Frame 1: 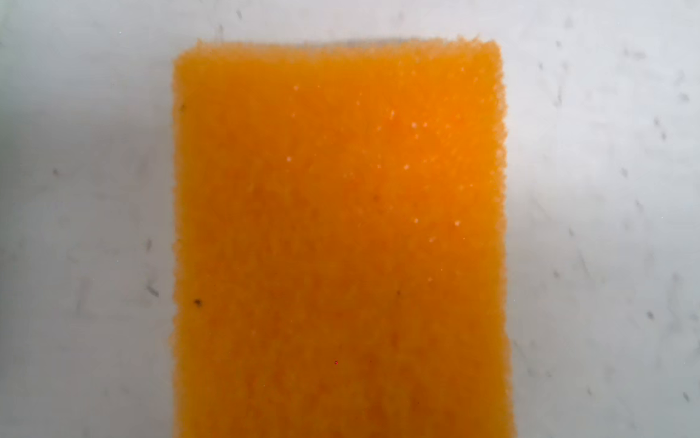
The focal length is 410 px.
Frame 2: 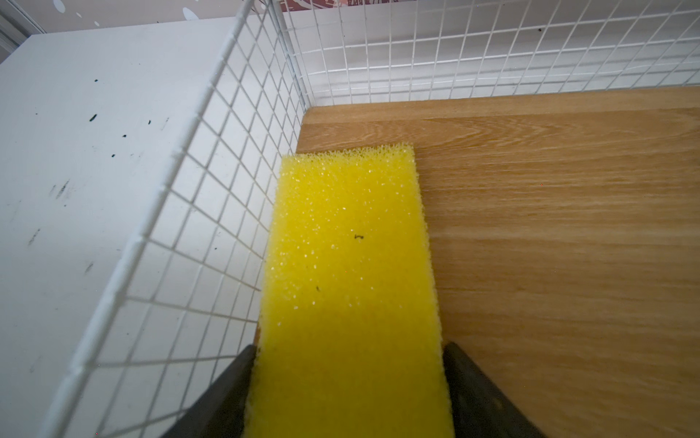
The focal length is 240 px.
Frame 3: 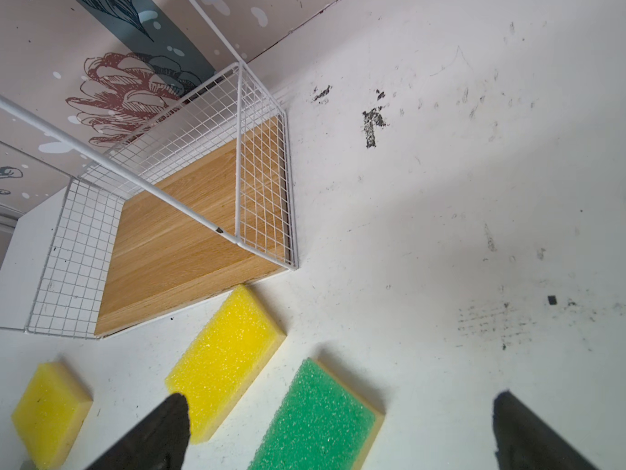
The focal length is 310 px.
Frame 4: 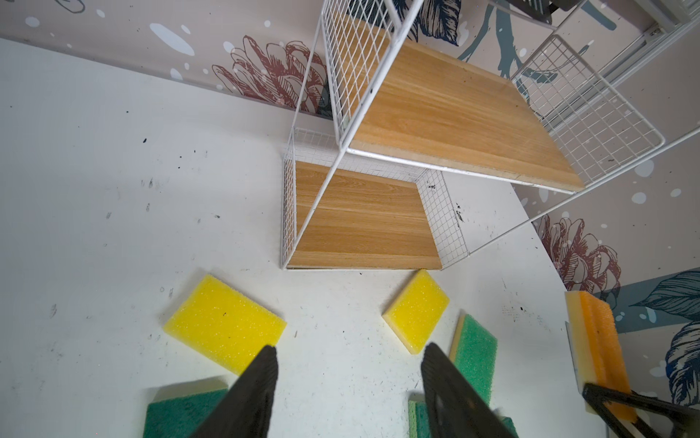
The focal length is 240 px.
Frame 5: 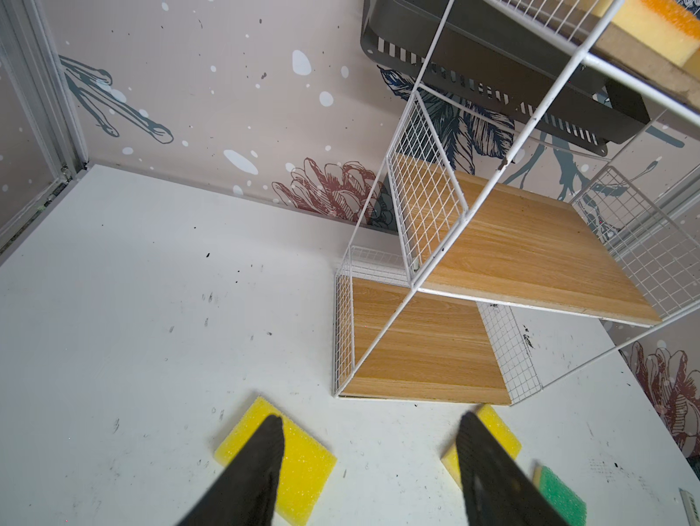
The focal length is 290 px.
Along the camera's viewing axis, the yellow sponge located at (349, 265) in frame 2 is 9.3 centimetres out.
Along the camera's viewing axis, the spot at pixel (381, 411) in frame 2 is 7.3 centimetres out.
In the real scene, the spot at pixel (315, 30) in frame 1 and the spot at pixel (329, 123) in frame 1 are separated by 3.8 centimetres, point to point.
